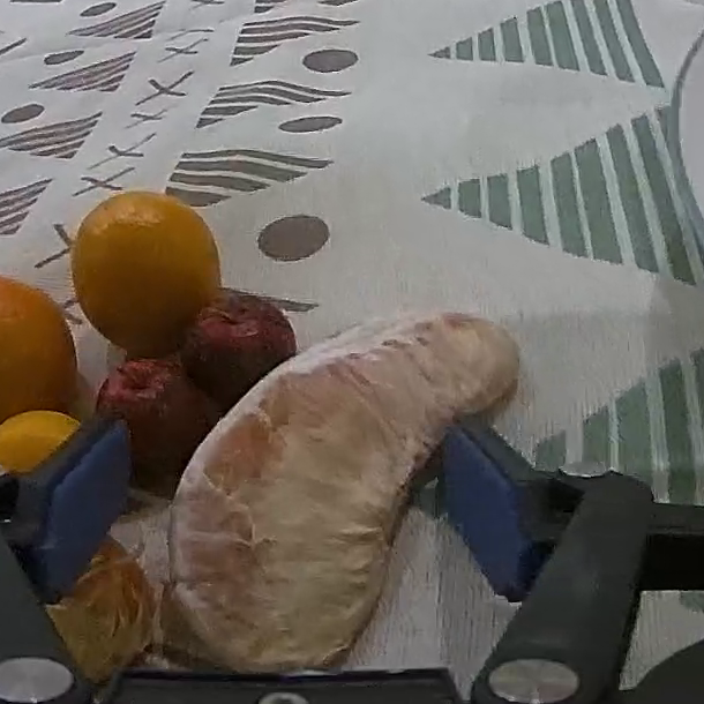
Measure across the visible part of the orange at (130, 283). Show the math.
Actual size: about 3.7 cm
Edges: (97, 329), (187, 206)
Size in pixels = sqrt((187 - 97)^2 + (329 - 206)^2) = 152 px
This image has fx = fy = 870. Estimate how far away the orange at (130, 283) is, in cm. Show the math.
Distance from the camera = focal length * actual size / size in pixels = 870 * 3.7 / 152 = 21.2 cm
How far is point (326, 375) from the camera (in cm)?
16.8
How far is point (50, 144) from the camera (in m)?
0.304
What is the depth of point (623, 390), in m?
0.165
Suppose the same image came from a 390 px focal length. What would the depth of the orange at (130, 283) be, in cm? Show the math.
Distance from the camera = focal length * actual size / size in pixels = 390 * 3.7 / 152 = 9.5 cm
